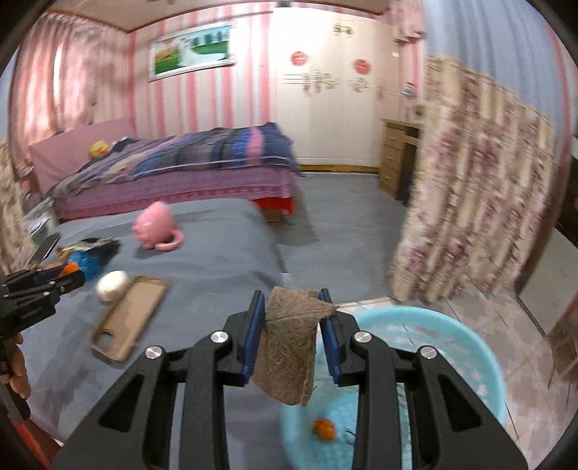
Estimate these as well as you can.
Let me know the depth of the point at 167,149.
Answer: 4.3 ft
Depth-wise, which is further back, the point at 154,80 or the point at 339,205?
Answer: The point at 154,80
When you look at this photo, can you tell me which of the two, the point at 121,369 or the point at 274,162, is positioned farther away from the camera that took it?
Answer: The point at 274,162
